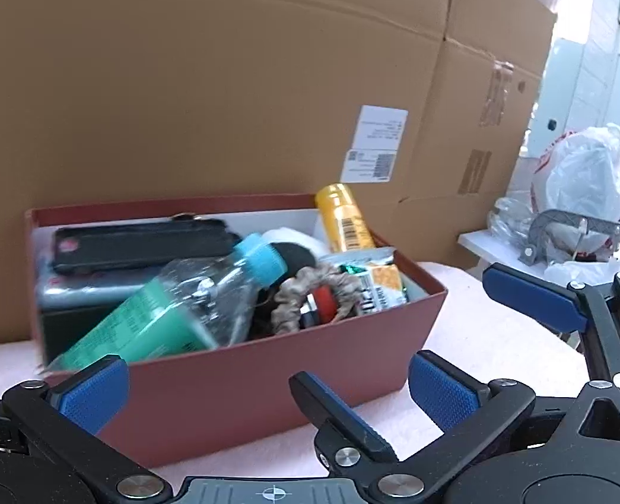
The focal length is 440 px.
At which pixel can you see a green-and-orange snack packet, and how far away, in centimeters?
(378, 285), 32.2 centimeters

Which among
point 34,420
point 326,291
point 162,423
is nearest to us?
point 34,420

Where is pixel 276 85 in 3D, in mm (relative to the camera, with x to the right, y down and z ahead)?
(-27, -144, 366)

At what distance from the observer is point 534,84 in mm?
638

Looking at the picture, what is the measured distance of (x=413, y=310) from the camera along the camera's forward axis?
0.305 meters

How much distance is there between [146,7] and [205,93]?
87 millimetres

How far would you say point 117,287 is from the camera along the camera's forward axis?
262mm

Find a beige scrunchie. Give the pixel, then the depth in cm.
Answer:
(312, 294), 31.1 cm

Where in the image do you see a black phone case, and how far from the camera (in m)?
(140, 244), 0.293 m

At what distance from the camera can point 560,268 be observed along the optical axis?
1.902 ft

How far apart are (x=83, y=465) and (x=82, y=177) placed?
29.5 cm

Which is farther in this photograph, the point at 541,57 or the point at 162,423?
the point at 541,57

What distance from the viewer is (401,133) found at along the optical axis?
490 millimetres

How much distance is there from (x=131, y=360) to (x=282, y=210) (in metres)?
0.242

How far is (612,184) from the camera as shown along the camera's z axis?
594 mm

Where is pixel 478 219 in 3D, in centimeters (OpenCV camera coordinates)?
(28.8, -5.4, 72.1)

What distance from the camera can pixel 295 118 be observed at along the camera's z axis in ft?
1.298

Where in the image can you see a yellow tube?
[345, 217]

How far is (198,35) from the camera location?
30.3 cm

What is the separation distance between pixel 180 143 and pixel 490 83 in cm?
43.9

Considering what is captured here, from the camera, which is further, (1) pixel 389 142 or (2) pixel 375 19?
(1) pixel 389 142

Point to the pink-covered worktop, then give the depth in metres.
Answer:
[479, 342], 0.454 metres

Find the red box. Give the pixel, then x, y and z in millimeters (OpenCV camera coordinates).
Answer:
(271,383), at (-22, 78, 256)
